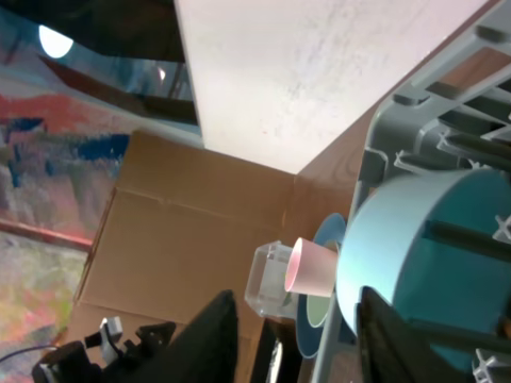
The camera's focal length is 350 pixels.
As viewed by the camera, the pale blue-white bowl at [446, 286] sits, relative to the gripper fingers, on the right.
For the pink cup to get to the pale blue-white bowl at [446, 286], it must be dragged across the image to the right.
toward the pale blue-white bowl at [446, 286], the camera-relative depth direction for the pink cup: closer
